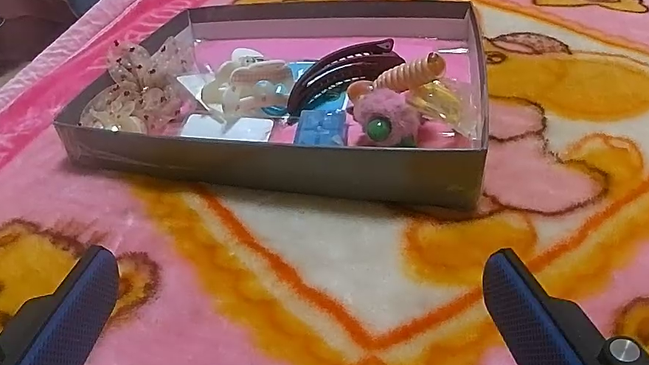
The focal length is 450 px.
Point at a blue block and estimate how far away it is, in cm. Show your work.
Pixel: (318, 127)
Opposite edges: (296, 126), (345, 129)
Span in pixels = sqrt((345 - 296)^2 + (129 - 126)^2) = 49 px
Actual span: about 3.0 cm
Distance = focal length * actual span / span in pixels = 450 * 3.0 / 49 = 27.6 cm
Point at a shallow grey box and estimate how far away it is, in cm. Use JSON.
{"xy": [417, 177], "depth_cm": 23.6}
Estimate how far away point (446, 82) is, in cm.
29.8
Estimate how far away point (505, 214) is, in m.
0.232
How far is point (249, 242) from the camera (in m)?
0.240
